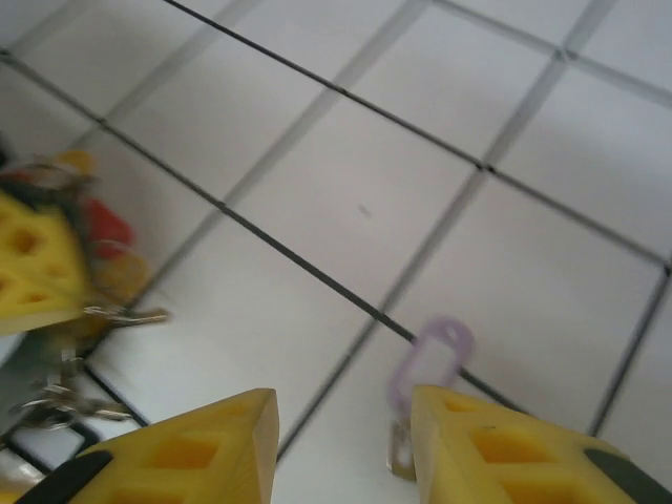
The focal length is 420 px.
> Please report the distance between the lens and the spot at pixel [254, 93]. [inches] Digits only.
9.8
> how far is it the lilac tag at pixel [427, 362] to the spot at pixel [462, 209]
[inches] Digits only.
3.2
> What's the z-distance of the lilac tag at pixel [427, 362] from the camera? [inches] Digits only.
7.2
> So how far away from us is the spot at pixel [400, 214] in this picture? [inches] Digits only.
8.4
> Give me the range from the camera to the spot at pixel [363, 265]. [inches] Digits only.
8.0
